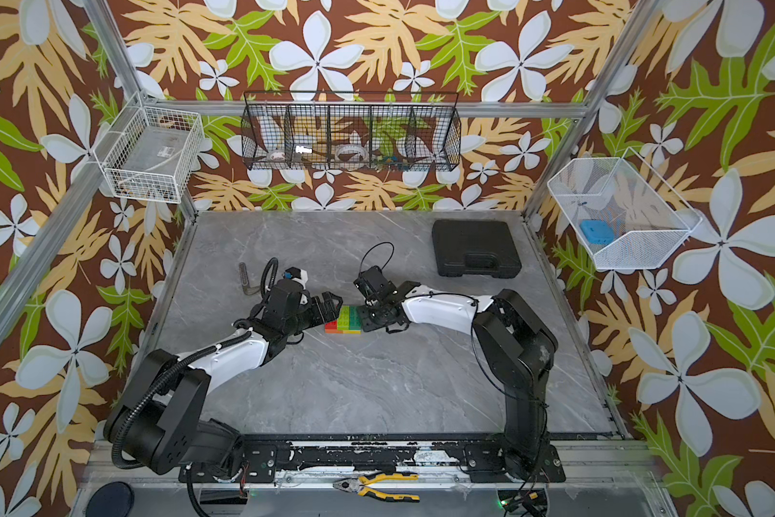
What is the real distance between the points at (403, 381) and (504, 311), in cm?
39.3
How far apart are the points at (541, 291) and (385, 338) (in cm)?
49.8
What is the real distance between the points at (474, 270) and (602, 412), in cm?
44.3
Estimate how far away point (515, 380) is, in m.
0.52
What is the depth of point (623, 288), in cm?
84.0
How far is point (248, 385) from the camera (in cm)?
86.7
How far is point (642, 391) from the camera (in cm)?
79.6
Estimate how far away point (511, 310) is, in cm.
53.7
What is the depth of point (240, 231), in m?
1.19
